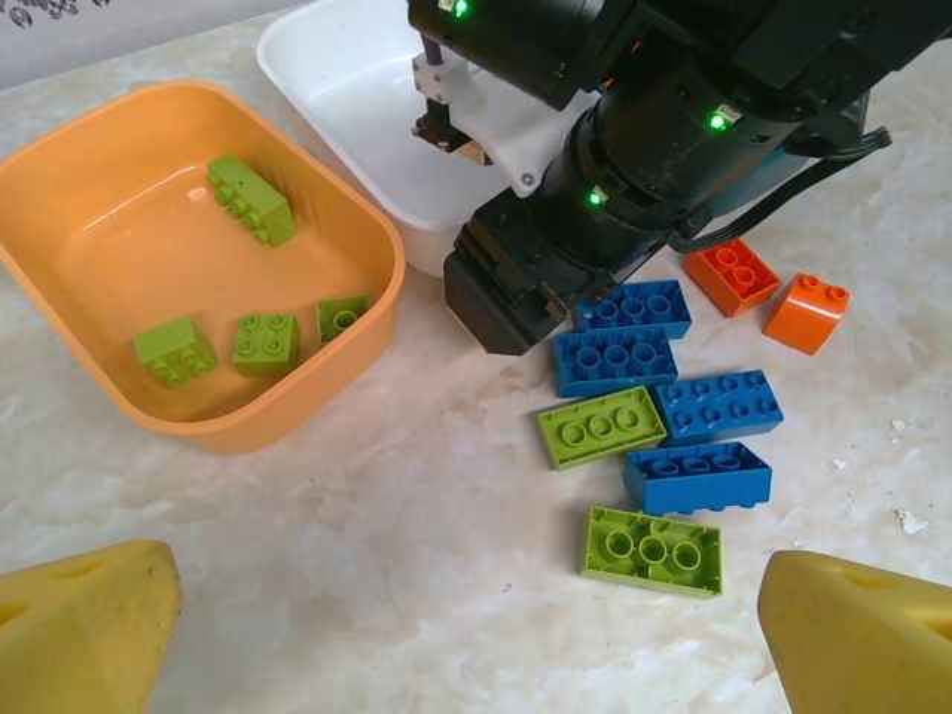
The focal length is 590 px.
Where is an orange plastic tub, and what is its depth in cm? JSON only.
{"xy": [89, 195], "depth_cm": 38.2}
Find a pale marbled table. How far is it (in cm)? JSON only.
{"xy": [372, 506], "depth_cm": 30.9}
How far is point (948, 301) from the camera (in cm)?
37.3
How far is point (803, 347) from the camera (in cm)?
35.1
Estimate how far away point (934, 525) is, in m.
0.303
